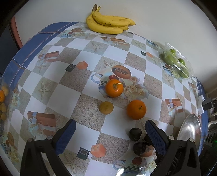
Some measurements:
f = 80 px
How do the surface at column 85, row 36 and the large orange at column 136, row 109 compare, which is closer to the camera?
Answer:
Going with the large orange at column 136, row 109.
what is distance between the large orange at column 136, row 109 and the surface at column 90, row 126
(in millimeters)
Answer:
93 millimeters
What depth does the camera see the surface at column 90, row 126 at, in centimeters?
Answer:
I'd say 15.2 centimeters.
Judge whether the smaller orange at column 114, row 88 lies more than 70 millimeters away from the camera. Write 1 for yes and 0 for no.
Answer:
1
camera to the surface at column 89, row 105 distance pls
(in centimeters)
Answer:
Depth: 16.7 centimeters.
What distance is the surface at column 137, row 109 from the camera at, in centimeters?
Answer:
The surface at column 137, row 109 sits about 14.7 centimeters away.
